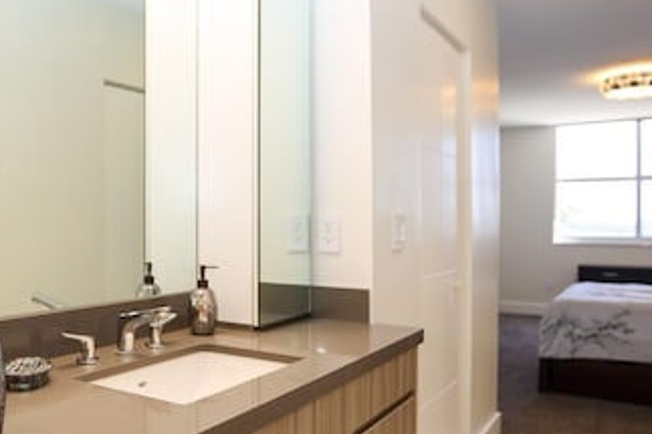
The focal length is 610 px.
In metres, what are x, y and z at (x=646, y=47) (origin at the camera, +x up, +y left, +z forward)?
(1.15, -2.13, 4.72)

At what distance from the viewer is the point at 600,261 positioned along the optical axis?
796 cm

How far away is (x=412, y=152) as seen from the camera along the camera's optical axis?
7.46 ft

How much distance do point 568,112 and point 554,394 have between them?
3.72 meters

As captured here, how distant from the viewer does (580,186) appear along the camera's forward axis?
8.20 metres

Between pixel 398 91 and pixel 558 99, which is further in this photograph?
pixel 558 99

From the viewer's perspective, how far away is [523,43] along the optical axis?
177 inches

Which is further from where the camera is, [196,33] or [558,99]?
[558,99]

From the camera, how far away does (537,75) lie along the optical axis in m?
5.46

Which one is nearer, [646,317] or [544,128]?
[646,317]

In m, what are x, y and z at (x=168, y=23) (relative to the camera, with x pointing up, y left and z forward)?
(0.59, 0.49, 1.83)

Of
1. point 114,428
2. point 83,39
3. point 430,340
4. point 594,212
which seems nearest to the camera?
point 114,428

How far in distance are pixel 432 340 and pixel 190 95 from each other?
1.36 meters

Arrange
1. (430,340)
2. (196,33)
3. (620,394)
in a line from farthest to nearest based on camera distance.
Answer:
(620,394), (430,340), (196,33)

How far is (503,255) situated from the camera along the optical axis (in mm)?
8544

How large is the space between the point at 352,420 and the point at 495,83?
263cm

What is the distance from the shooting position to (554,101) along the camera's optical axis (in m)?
6.62

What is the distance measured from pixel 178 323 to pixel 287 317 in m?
0.33

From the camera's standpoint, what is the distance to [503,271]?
8516 millimetres

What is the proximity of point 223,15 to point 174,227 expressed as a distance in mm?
663

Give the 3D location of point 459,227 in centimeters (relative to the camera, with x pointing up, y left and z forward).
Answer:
(-5, -58, 294)

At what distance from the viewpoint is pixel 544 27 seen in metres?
4.12

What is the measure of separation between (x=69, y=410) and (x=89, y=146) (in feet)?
2.84
